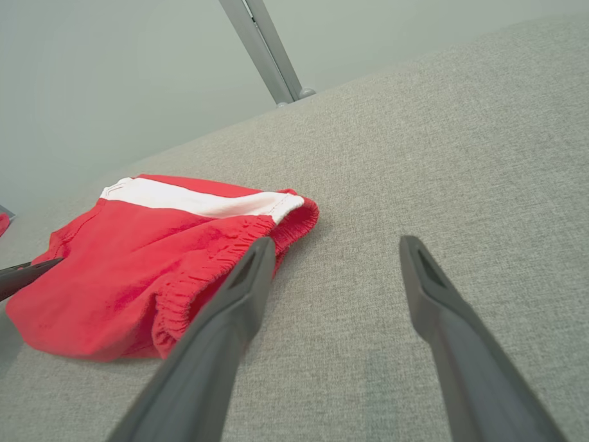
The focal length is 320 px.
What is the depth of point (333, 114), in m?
0.309
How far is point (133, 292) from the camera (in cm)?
19.0
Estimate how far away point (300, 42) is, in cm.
61.2
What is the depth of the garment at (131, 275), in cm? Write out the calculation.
Real size ≈ 18.0 cm
Edges: (39, 349), (242, 187)
Size in pixels = √((242 − 39)² + (349 − 187)²) = 260 px
Depth = focal length × real size / size in pixels = 320 × 18.0 / 260 = 22.2 cm
